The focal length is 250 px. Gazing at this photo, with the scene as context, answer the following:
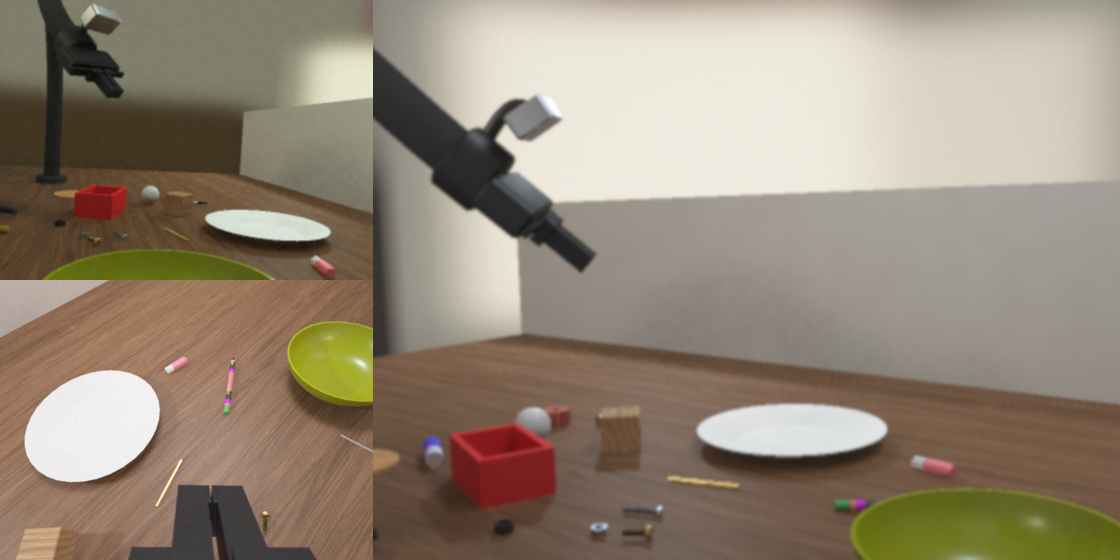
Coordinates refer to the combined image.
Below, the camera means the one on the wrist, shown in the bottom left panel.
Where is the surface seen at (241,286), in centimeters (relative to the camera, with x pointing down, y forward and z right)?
(-34.4, 64.6, 14.4)

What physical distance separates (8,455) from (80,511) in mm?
173

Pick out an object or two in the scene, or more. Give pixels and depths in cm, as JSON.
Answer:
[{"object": "plate", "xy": [92, 426], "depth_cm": 43.5}, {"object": "plug", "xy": [176, 365], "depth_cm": 48.7}, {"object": "bowl", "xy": [348, 363], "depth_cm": 45.2}, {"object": "block", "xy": [45, 550], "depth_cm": 28.9}, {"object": "pen", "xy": [229, 386], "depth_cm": 44.4}, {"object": "bolt", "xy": [265, 520], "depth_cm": 31.2}]

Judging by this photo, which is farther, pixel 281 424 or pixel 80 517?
pixel 281 424

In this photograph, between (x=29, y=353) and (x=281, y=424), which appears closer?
(x=281, y=424)

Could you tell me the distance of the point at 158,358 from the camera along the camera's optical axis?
52.2cm

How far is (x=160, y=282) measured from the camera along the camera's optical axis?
69.6 cm

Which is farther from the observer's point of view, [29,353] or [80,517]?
[29,353]

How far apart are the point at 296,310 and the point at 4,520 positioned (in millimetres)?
674

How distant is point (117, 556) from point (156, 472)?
4.69 inches

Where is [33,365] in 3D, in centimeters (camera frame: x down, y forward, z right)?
(-11.4, 54.8, -32.2)

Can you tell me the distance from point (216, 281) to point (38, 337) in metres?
0.47

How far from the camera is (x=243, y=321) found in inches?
22.21

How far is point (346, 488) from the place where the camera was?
1.083ft

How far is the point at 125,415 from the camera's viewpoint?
43.9 cm

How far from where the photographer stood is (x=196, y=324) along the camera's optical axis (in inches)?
22.59

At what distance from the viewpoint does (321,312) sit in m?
0.55

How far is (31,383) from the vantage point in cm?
51.7
